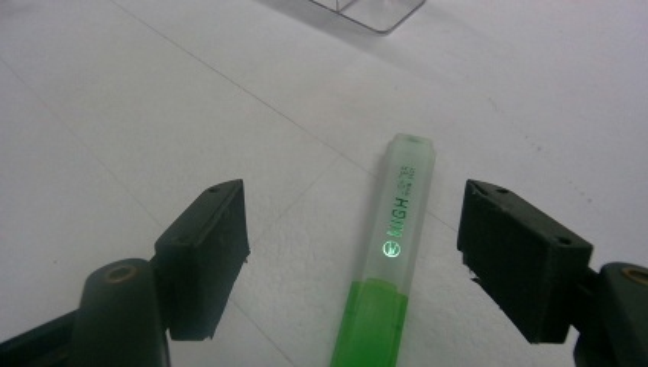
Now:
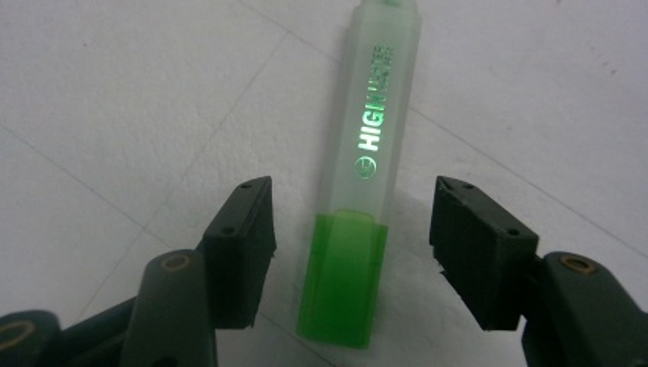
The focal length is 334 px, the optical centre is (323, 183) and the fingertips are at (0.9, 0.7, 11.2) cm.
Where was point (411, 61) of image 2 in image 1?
[428, 179]
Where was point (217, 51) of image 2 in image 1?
[290, 163]
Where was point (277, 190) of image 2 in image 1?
[321, 264]
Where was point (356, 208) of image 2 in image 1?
[383, 278]
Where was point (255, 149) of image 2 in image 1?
[309, 231]
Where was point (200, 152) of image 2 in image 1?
[267, 229]
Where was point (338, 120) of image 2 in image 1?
[373, 213]
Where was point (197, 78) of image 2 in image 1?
[273, 179]
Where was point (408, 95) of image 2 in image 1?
[426, 202]
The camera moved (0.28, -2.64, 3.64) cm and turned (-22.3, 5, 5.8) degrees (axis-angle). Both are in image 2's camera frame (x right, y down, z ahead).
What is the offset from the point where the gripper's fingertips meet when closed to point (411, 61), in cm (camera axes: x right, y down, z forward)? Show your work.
In image 1: (428, 179)
Lens distortion: small
With the camera's turn undone = (428, 179) rotated by (22.3, -5, -5.8) degrees = (397, 33)
Disparity in y = 33 − 61 = -28 px
Pixels from centre = 33 − 183 = -150 px
Depth = (focal length × move down − pixels from centre × move ahead) ÷ disparity = (334 × (-2.64) − (-150) × 3.64) ÷ (-28) = (-881.76 − (-546)) ÷ (-28) = -335.76 ÷ (-28) = 12.0 cm
Right of the camera = (x − centre x) × depth ÷ focal length = (411 − 323) × 12.0 ÷ 334 = 3.2 cm
Down from the camera = (y − centre y) × depth ÷ focal length = (61 − 183) × 12.0 ÷ 334 = -4.4 cm
Offset = (right, down, depth) − fingertips = (3.2, -4.4, 12.0) − (0.9, 0.7, 11.2) = (2.3, -5.1, 0.8) cm
Between the fingers? no
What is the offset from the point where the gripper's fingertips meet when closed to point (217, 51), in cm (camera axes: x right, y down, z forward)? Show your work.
In image 1: (290, 163)
Lens distortion: small
With the camera's turn undone = (290, 163) rotated by (22.3, -5, -5.8) degrees = (245, 27)
Disparity in x = 245 − 217 = 28 px
Pixels from centre = 245 − 323 = -78 px
Depth = (focal length × move right − pixels from centre × move ahead) ÷ disparity = (334 × 0.28 − (-78) × 3.64) ÷ 28 = (93.52 − (-283.92)) ÷ 28 = 377.44 ÷ 28 = 13.5 cm
Right of the camera = (x − centre x) × depth ÷ focal length = (217 − 323) × 13.5 ÷ 334 = -4.3 cm
Down from the camera = (y − centre y) × depth ÷ focal length = (51 − 183) × 13.5 ÷ 334 = -5.3 cm
Offset = (right, down, depth) − fingertips = (-4.3, -5.3, 13.5) − (0.9, 0.7, 11.2) = (-5.2, -6.0, 2.3) cm
Between the fingers? no
